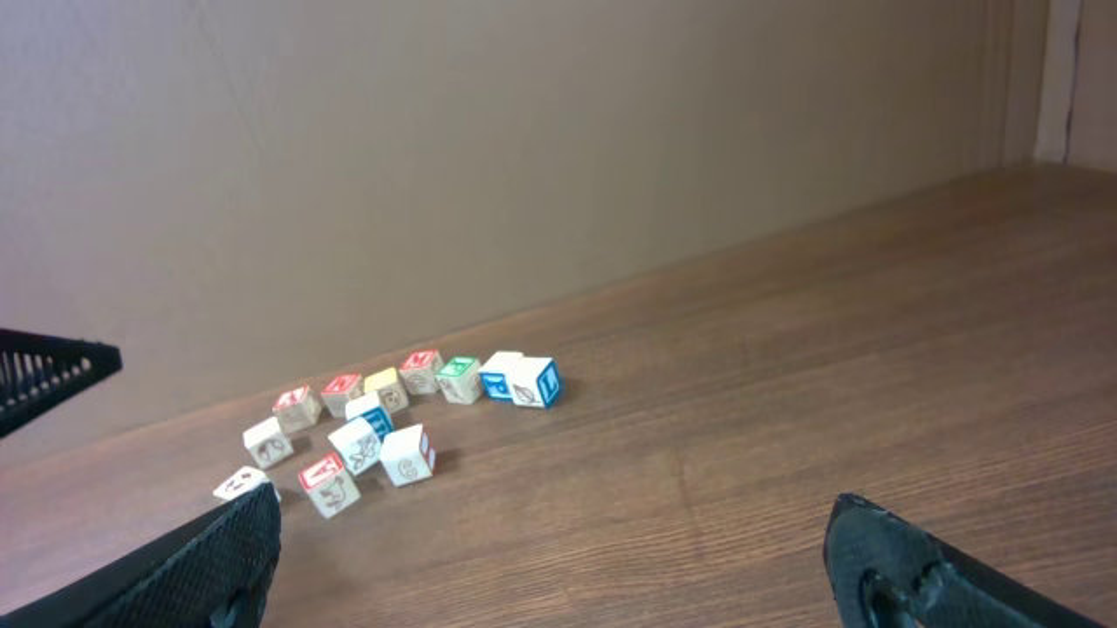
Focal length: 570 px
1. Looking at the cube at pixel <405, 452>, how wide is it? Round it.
0.04 metres
